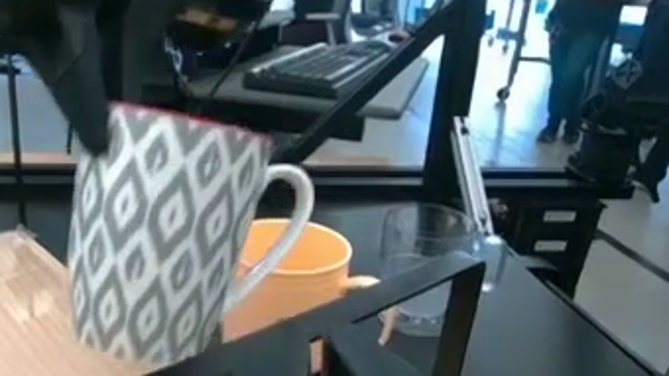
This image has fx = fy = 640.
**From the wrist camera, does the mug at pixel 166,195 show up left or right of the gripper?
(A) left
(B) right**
(A)

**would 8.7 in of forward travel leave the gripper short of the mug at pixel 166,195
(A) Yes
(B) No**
(B)

